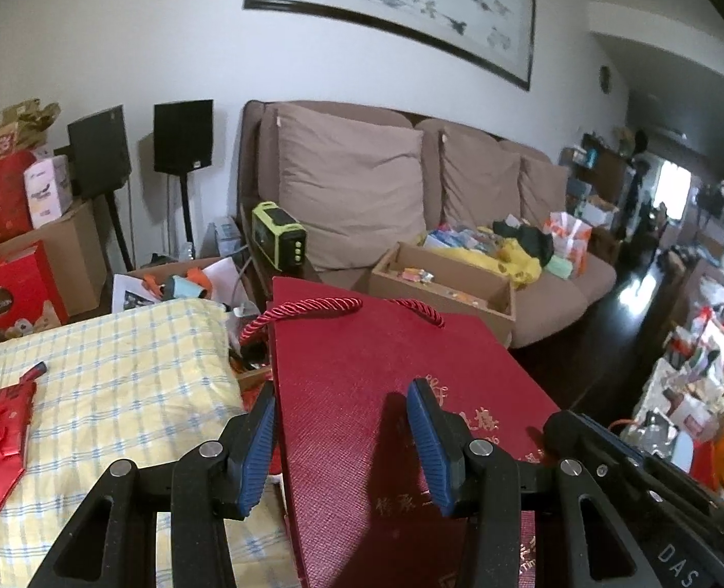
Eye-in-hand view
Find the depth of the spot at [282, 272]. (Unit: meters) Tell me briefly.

Depth: 0.572 m.

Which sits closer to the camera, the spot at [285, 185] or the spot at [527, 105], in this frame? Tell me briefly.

The spot at [285, 185] sits closer.

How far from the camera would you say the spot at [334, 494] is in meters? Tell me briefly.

Estimated at 0.081 m.

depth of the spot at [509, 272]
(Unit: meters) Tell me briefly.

Looks like 0.936 m.

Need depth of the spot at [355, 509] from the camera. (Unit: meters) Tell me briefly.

That's 0.079 m.

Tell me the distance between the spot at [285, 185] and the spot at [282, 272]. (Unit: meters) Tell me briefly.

It comes to 0.405 m.

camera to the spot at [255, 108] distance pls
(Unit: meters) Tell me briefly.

It's roughly 0.920 m from the lens.

